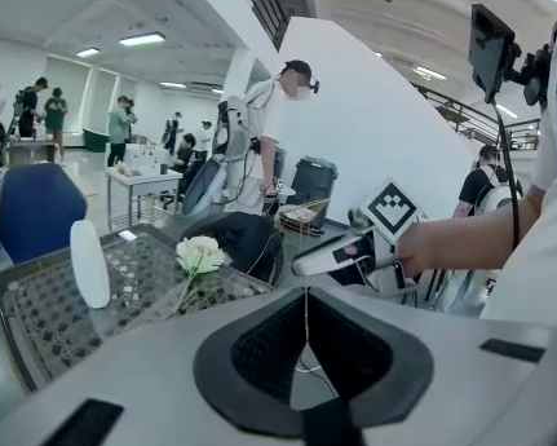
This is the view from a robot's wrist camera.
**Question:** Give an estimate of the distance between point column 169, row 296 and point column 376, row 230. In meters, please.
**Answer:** It's about 0.556 meters.

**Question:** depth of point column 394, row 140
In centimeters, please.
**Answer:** About 279.0 centimeters from the camera.

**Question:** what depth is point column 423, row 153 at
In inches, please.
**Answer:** 108.3 inches or so.

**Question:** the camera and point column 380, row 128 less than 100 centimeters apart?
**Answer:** nope

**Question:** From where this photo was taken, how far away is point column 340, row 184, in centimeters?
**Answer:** Looks like 312.6 centimeters.

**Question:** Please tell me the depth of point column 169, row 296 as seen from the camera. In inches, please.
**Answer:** It's roughly 20.5 inches from the lens.

